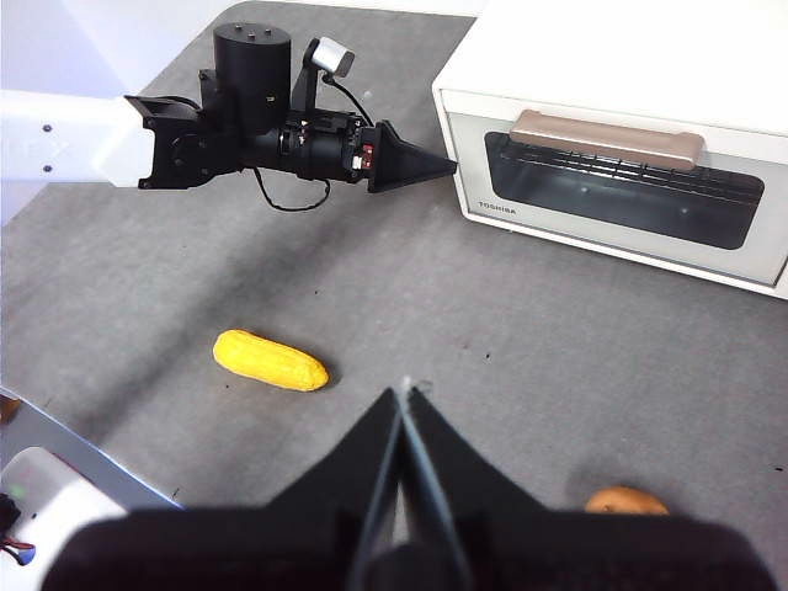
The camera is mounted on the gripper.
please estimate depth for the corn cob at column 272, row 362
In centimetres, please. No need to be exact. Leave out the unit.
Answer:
55
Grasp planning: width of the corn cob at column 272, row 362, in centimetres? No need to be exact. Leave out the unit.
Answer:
4
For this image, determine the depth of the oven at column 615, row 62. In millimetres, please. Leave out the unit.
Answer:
429
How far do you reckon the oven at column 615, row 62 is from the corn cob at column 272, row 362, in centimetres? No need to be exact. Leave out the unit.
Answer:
40
